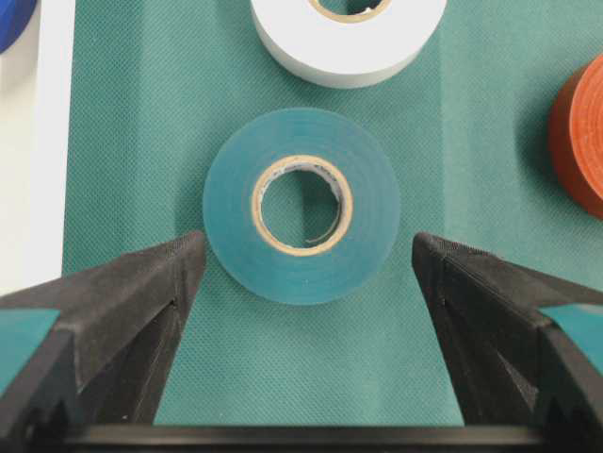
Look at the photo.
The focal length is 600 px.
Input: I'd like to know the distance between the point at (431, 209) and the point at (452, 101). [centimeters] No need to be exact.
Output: Approx. 4cm
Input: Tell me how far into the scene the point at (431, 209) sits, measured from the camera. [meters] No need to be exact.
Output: Approx. 0.24m
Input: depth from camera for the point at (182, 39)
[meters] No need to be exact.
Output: Approx. 0.24m
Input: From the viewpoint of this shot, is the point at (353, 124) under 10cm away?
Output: No
